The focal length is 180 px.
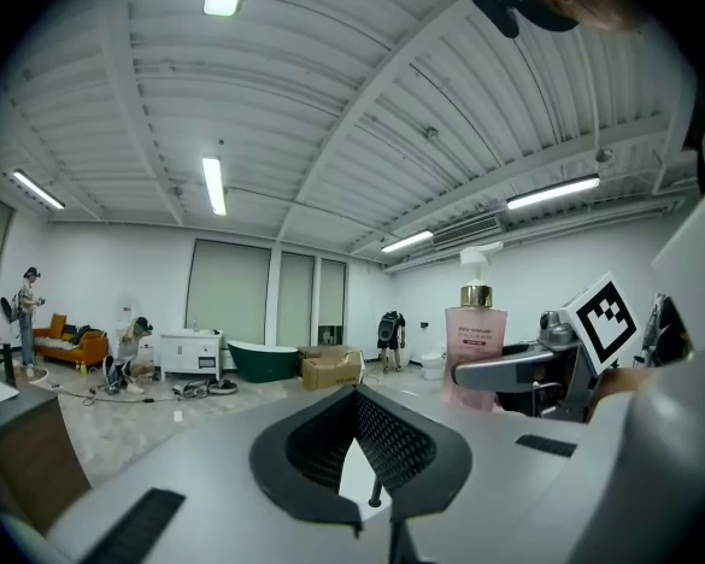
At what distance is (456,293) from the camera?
3.58m

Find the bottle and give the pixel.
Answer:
(474, 345)

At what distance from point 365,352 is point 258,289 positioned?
9.724ft

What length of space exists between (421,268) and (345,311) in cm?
219.6

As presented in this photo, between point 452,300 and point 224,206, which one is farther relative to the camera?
point 452,300

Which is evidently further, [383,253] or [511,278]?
[383,253]

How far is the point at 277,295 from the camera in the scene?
3.68 meters

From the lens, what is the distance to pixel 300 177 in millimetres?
2142

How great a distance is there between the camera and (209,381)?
2.02 m

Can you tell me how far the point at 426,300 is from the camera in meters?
4.20

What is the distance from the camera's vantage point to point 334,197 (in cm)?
257.0

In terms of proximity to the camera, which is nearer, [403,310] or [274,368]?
[274,368]

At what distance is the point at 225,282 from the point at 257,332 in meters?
1.17

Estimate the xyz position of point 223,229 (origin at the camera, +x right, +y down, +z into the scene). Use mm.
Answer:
(-2442, -1027, 3003)

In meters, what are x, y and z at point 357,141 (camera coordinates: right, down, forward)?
(0.049, -1.436, 1.621)

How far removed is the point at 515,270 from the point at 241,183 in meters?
4.61

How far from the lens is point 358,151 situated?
5.739 ft

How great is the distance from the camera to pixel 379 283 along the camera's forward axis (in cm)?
490.4
